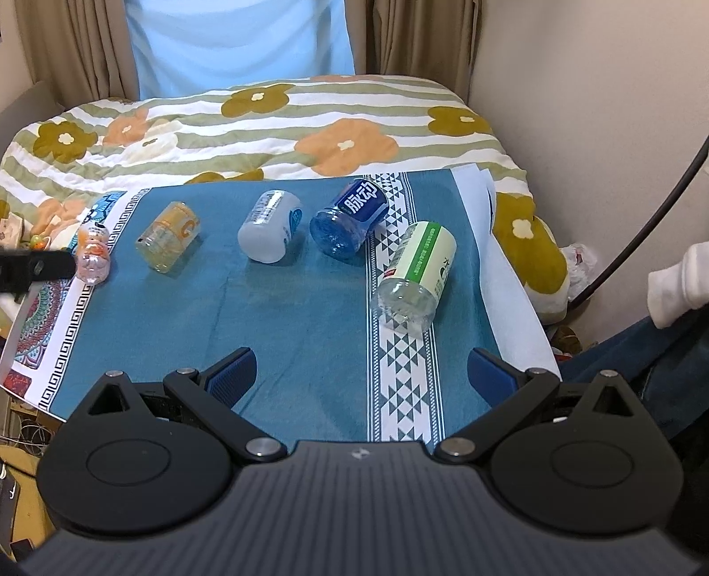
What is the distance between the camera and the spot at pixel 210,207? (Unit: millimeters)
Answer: 467
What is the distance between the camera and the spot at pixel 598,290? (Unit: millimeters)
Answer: 692
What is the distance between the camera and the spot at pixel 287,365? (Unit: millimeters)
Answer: 319
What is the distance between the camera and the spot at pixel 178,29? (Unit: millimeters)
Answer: 1101
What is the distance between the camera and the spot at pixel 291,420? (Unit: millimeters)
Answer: 283
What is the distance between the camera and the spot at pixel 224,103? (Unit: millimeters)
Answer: 1054
